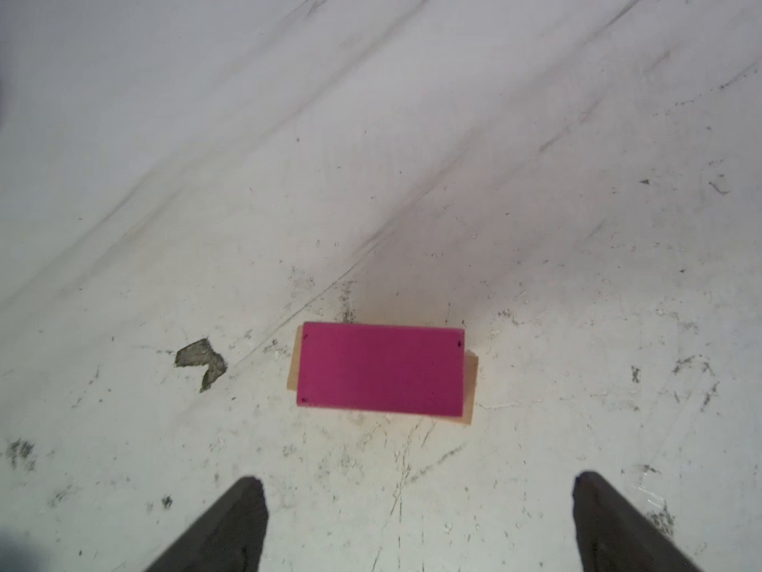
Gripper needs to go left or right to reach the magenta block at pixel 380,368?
left

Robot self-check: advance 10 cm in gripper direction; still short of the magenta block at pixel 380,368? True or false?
false

